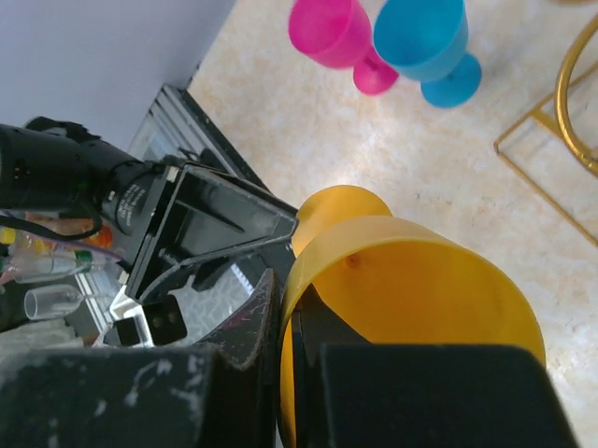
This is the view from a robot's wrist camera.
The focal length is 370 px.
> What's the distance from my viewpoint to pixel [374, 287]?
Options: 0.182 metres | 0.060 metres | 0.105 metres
0.182 metres
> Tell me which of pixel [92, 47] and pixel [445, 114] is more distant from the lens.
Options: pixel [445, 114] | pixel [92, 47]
pixel [92, 47]
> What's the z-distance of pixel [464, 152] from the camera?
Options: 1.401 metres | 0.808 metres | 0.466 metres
0.466 metres
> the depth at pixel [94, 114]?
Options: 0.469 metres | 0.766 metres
0.766 metres
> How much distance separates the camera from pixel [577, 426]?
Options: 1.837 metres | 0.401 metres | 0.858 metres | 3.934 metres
0.401 metres
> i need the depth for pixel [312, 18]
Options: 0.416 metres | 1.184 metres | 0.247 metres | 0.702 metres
0.416 metres
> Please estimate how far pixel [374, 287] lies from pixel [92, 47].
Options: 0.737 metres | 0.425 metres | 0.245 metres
0.737 metres
